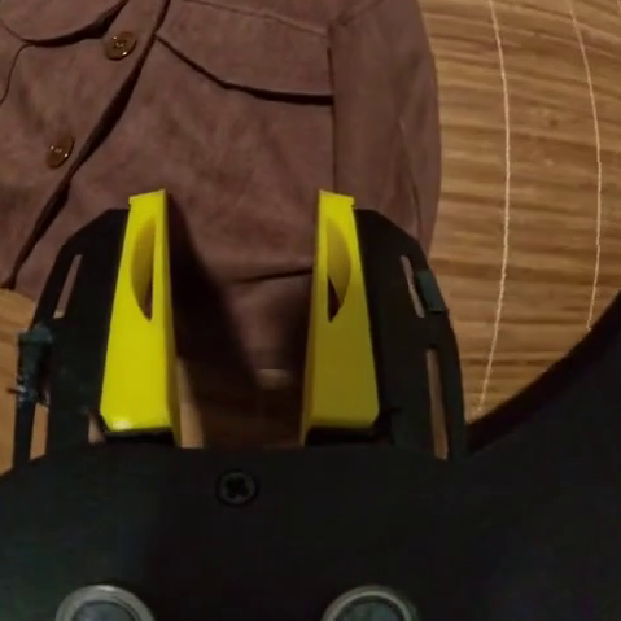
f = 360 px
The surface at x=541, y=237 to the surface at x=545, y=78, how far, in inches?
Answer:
Roughly 4.4 in.
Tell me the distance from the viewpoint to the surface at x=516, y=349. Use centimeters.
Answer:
22.0 cm.
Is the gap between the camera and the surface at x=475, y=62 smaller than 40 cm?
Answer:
yes
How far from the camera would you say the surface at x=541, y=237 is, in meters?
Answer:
That's 0.209 m.
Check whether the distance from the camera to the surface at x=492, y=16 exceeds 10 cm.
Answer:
yes
